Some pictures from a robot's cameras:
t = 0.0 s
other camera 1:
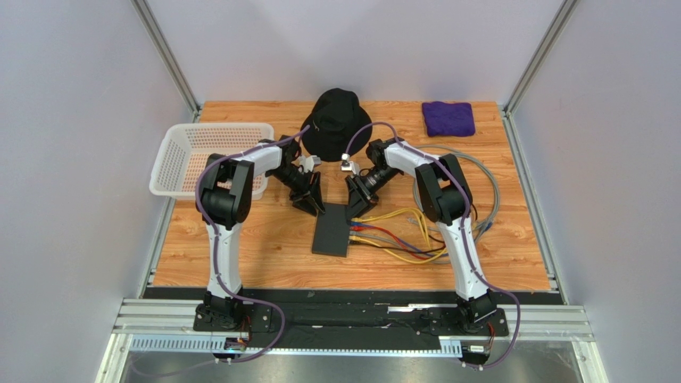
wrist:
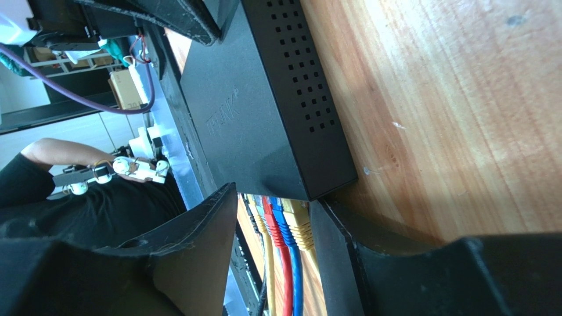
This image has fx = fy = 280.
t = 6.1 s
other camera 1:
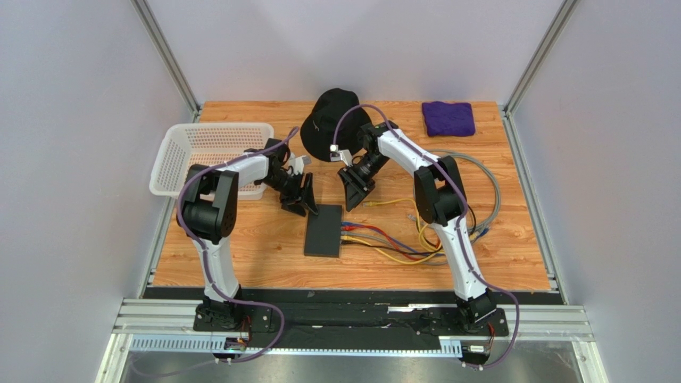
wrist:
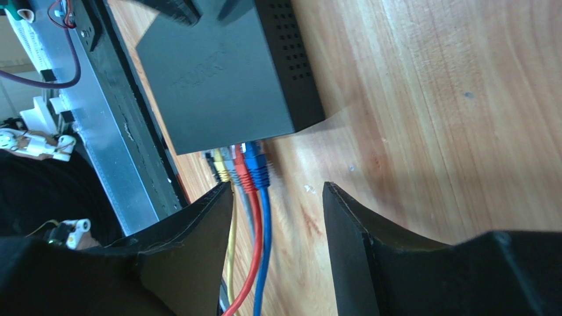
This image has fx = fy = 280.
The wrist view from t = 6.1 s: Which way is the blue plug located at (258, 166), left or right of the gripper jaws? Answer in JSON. {"value": "left"}
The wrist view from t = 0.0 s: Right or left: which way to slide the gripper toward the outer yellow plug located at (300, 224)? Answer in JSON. {"value": "right"}
